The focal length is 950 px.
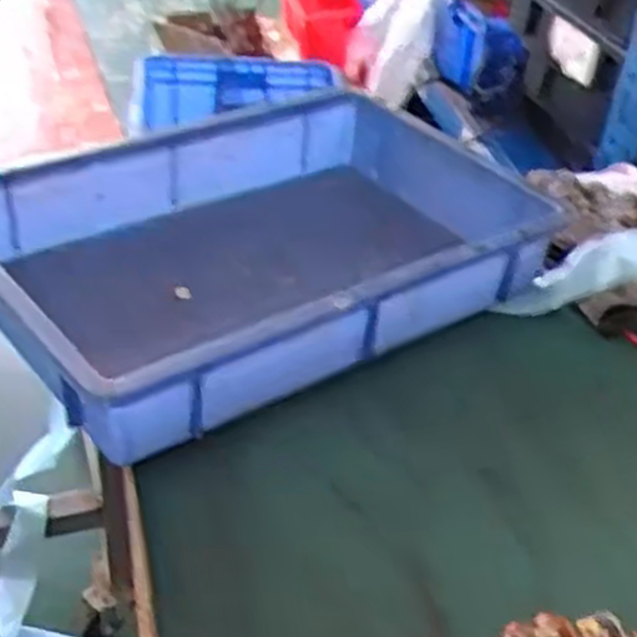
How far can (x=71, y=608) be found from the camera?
1.293 metres

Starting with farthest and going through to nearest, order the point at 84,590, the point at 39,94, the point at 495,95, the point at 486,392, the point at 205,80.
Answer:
the point at 205,80
the point at 495,95
the point at 84,590
the point at 39,94
the point at 486,392

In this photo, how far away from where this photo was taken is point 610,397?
2.320 feet

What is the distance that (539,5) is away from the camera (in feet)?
3.906

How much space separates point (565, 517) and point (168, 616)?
0.266 meters

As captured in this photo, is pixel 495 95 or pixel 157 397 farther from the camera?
pixel 495 95

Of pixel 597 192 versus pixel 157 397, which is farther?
pixel 597 192

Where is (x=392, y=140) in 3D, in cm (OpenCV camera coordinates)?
(6.7, -16.1, 87.7)

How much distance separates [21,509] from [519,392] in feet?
2.194

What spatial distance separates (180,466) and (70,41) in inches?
24.33

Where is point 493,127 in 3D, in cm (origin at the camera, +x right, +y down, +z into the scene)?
(26.8, -29.2, 148.0)

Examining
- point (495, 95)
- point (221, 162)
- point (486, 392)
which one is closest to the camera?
point (486, 392)

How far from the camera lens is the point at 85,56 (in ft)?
3.355

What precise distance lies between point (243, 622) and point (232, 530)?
64mm

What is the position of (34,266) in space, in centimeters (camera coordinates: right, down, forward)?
(-21.1, -3.8, 71.6)

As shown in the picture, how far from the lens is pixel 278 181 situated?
0.823 metres

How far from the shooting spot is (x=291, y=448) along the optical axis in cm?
61.1

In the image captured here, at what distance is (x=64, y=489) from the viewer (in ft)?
3.913

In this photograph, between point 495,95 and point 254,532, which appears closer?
point 254,532

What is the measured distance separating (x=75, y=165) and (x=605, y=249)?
16.78 inches

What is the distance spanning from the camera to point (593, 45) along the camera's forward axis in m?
1.138

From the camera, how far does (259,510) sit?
0.571 meters

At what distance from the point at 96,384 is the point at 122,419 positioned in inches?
1.12
